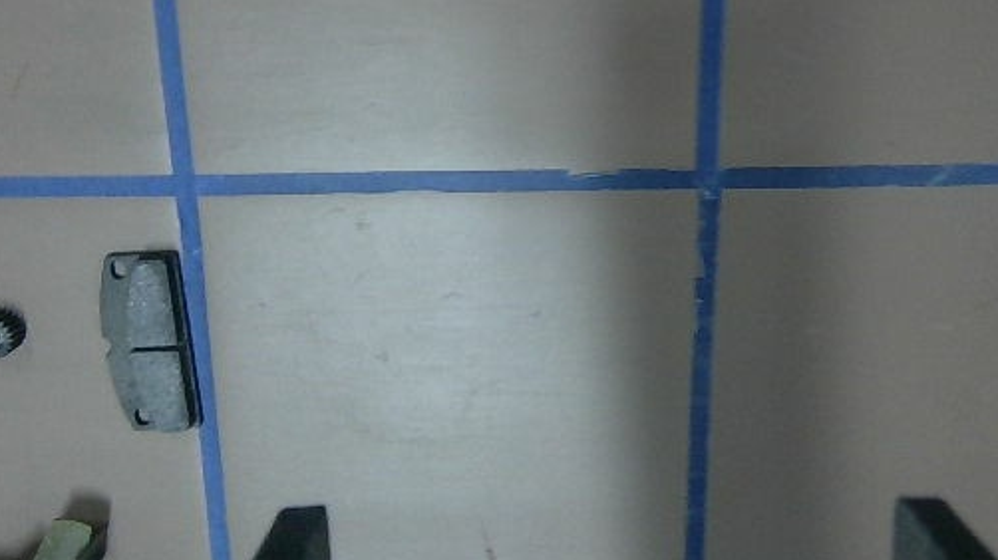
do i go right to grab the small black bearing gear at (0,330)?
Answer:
No
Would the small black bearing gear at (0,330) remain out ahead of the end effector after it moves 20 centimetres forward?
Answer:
Yes
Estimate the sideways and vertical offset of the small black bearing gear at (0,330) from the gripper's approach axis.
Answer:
Left: 29.4 centimetres, down: 5.1 centimetres
